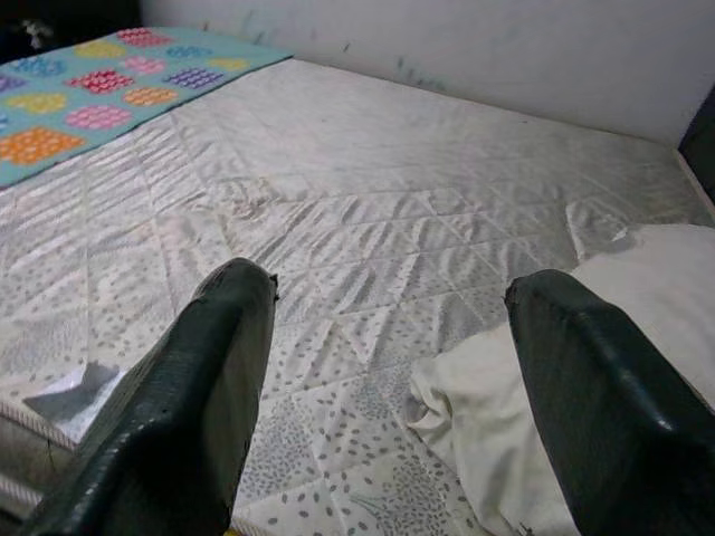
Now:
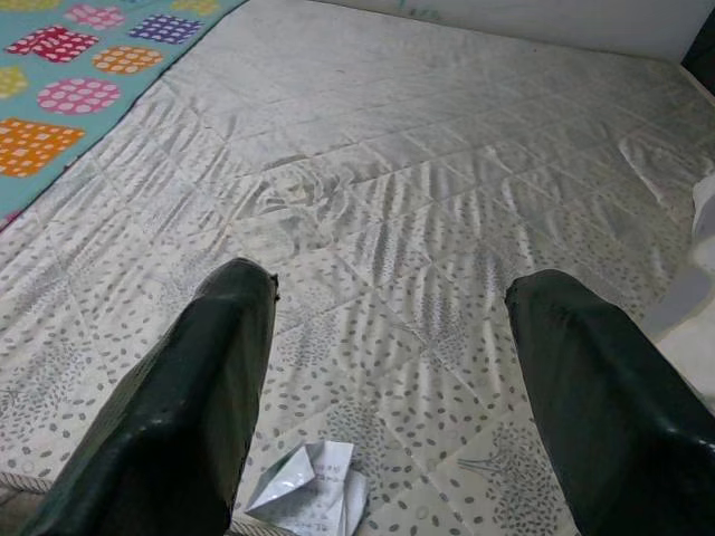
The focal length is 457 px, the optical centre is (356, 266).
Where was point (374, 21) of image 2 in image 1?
[380, 87]
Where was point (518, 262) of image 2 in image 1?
[391, 282]
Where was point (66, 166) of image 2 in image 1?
[57, 162]
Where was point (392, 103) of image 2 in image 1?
[354, 148]
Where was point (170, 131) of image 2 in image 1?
[153, 148]
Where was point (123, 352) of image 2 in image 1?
[16, 288]
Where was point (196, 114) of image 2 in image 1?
[180, 139]
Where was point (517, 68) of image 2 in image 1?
[497, 134]
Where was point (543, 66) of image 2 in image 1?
[525, 135]
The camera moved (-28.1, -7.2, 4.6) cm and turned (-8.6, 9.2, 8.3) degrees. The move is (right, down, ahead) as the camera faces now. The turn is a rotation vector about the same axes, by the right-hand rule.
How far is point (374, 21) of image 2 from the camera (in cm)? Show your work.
In image 1: (380, 87)
Lens distortion: small
With the camera's turn undone = (380, 87) rotated by (8.6, -9.2, -8.3) degrees = (272, 4)
Shift in x = 272 - 374 = -102 px
Pixels from centre = 272 - 356 = -84 px
Depth = (focal length × move right - pixels from centre × move ahead) / shift = (457 × (-28.1) - (-84) × 4.6) / (-102) = (-12841.7 - (-386.4)) / (-102) = -12455.3 / (-102) = 122.1 cm
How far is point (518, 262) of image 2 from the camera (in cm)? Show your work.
In image 1: (391, 282)
Lens distortion: small
With the camera's turn undone = (391, 282) rotated by (8.6, -9.2, -8.3) degrees = (315, 213)
Shift in x = 315 - 518 = -203 px
Pixels from centre = 315 - 356 = -41 px
Depth = (focal length × move right - pixels from centre × move ahead) / shift = (457 × (-28.1) - (-41) × 4.6) / (-203) = (-12841.7 - (-188.6)) / (-203) = -12653.1 / (-203) = 62.3 cm
